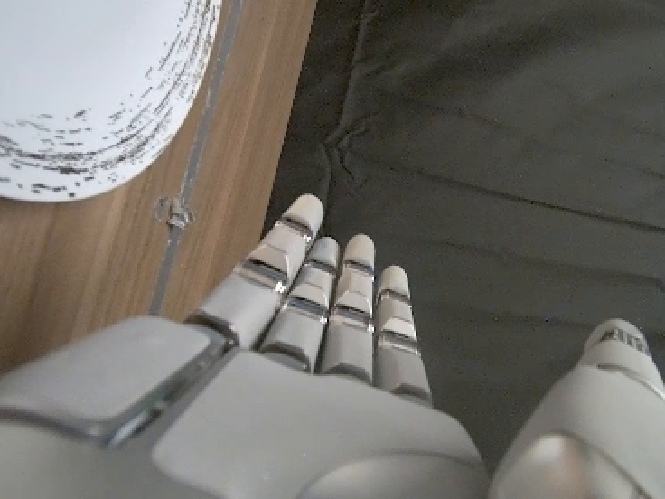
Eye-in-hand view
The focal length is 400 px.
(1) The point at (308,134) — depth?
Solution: 0.620 meters
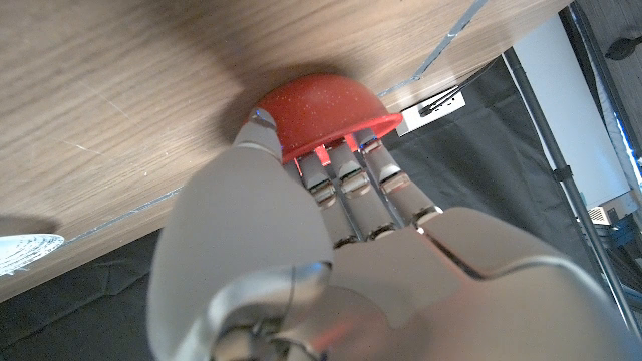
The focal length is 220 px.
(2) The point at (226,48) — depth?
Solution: 0.106 meters
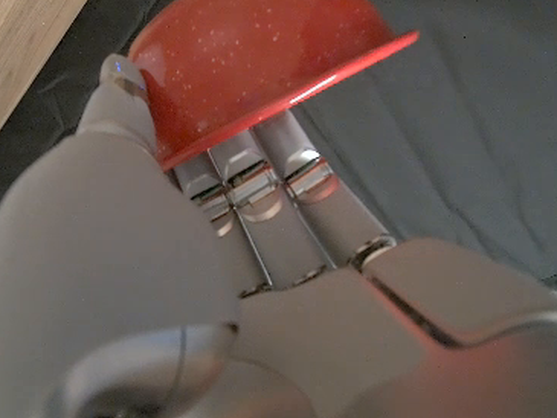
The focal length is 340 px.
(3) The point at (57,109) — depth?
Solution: 0.616 meters
